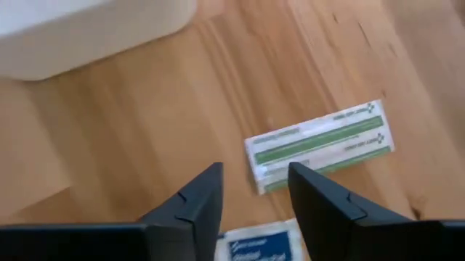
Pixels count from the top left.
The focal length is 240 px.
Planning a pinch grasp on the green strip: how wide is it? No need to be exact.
33 millimetres.
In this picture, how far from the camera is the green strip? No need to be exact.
144 millimetres.
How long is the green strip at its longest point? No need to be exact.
90 millimetres.
